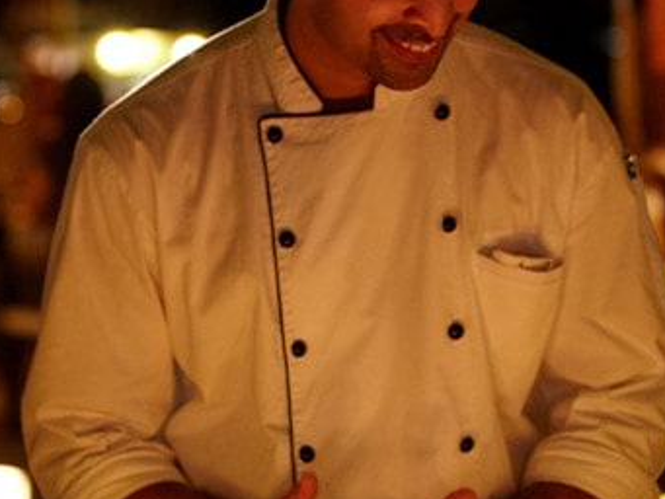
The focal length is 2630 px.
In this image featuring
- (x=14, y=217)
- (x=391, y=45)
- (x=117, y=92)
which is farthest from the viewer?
(x=117, y=92)

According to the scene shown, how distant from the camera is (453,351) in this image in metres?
3.21

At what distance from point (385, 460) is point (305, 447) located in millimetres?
103

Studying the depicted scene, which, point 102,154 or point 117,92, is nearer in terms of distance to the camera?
point 102,154

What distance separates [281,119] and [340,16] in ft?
0.58

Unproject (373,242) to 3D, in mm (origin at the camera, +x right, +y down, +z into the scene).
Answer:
(50, -8, 3220)

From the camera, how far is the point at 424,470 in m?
3.21

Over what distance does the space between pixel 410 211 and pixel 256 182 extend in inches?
7.6

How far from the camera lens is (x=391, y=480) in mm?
3209

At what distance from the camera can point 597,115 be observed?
10.8 feet

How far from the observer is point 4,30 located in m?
22.2

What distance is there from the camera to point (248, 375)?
3.23 m

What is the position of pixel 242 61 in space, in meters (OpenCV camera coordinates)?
(-0.11, -0.23, 3.28)

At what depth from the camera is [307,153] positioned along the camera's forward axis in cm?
322

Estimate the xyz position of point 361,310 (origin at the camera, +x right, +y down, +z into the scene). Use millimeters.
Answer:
(36, 75, 3208)

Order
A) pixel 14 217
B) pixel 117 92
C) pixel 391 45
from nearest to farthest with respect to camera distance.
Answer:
pixel 391 45
pixel 14 217
pixel 117 92

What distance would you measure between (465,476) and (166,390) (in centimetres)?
38

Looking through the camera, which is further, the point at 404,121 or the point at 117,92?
the point at 117,92

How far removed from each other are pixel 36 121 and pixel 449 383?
30.6 feet

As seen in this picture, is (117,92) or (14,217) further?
(117,92)

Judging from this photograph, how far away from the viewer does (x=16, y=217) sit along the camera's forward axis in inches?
445

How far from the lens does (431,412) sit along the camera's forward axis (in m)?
3.20

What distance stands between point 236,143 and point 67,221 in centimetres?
23
